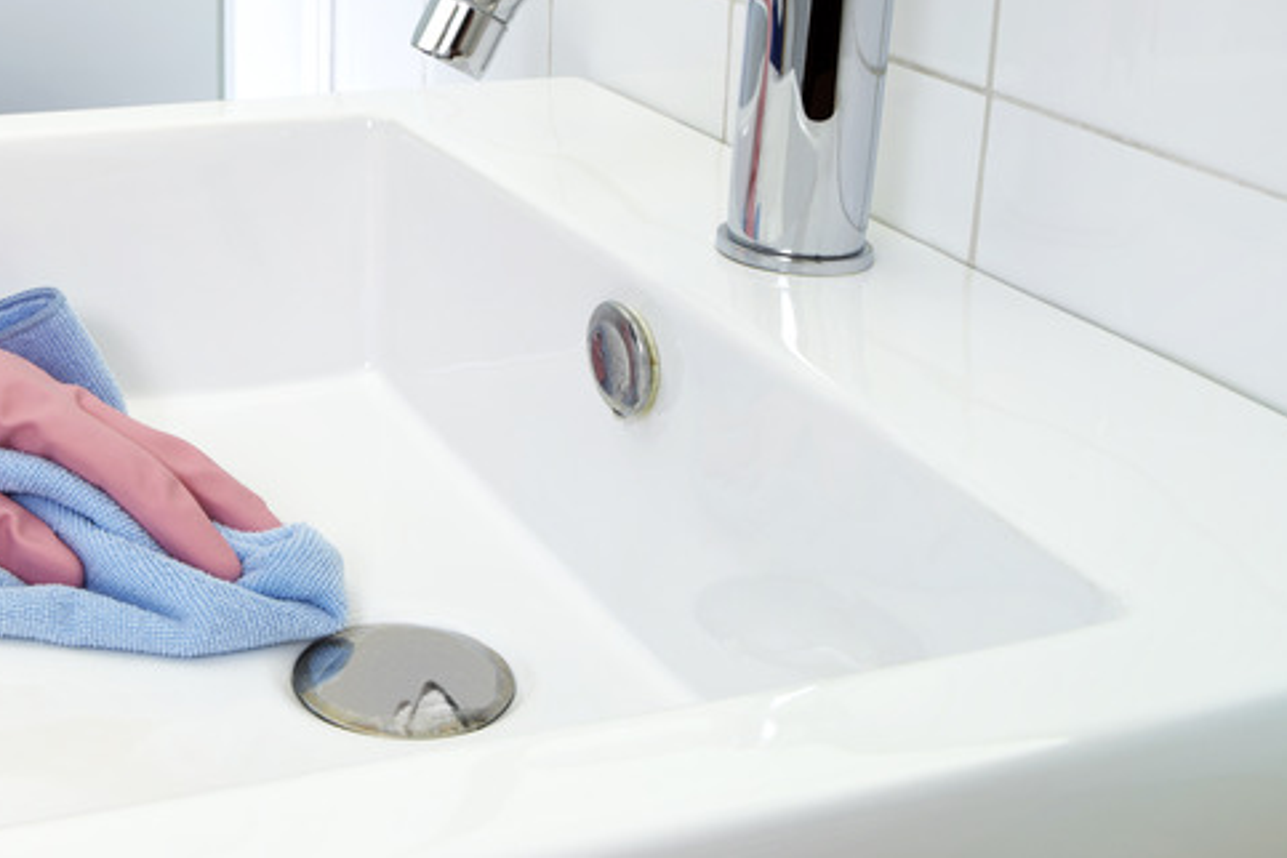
Q1. In the actual world, the chrome drain cover at column 403, row 680 is how far from the blue microfiber cloth at column 49, row 491? (Unit: inches)
A1. About 4.7 in

